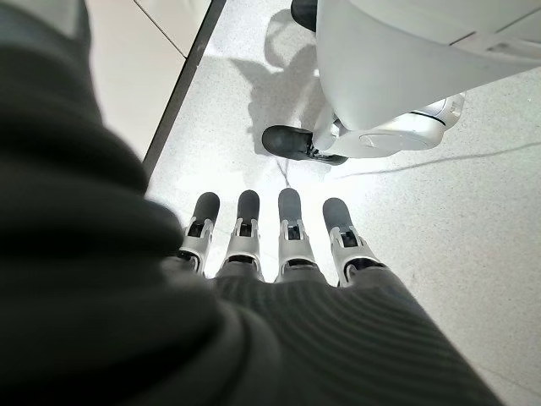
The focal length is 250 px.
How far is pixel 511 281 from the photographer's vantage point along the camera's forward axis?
46.7cm

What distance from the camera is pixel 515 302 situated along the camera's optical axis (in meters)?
0.467

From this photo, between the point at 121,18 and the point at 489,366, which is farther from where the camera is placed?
the point at 489,366

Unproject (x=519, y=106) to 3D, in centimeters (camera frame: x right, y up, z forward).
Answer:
(51.2, 18.8, 45.4)

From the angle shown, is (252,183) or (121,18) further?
(252,183)

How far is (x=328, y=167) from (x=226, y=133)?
0.731 ft

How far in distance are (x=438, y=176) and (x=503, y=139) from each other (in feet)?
0.451

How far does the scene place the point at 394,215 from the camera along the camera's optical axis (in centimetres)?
49.1

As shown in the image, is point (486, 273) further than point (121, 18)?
Yes

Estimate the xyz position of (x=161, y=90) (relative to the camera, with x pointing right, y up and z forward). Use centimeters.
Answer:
(-15.0, 19.9, 42.8)

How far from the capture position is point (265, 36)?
19.64 inches

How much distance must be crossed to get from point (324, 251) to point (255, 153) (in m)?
0.252

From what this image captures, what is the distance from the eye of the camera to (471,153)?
1.525ft

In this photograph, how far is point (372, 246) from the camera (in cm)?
50.3

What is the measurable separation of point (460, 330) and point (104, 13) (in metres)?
0.766

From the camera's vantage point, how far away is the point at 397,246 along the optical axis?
494 mm

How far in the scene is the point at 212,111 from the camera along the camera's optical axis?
1.733ft
